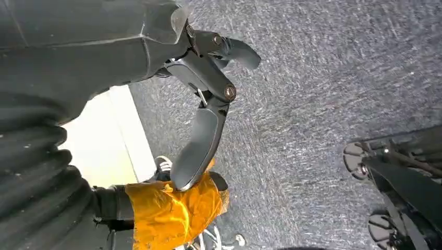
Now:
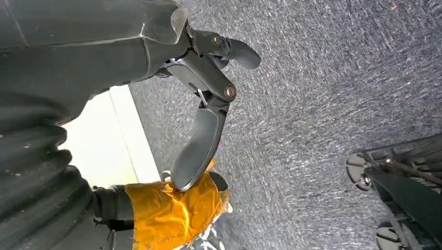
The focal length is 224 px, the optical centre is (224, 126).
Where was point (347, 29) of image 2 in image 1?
[352, 15]
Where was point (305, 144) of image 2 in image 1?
[303, 132]
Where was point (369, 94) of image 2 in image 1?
[371, 83]
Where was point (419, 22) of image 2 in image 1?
[428, 9]
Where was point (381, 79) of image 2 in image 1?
[384, 69]
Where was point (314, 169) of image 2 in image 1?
[311, 157]
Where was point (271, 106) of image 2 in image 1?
[270, 93]
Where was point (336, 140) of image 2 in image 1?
[335, 129]
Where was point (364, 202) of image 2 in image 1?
[358, 190]
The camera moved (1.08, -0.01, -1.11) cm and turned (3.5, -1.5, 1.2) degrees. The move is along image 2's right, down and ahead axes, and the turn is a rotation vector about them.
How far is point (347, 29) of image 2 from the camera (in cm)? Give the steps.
In image 1: (352, 15)
Lens distortion: small
With the camera's turn undone = (352, 15) rotated by (-3.5, 1.5, -1.2) degrees = (354, 27)
Shift in x = 354 − 347 = 7 px, too small to triangulate
Estimated depth ≈ 51.9 cm
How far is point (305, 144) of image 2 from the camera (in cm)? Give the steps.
In image 1: (303, 132)
Lens distortion: small
With the camera's turn undone = (303, 132) rotated by (-3.5, 1.5, -1.2) degrees = (310, 144)
Shift in x = 310 − 305 = 5 px, too small to triangulate
Estimated depth ≈ 66.3 cm
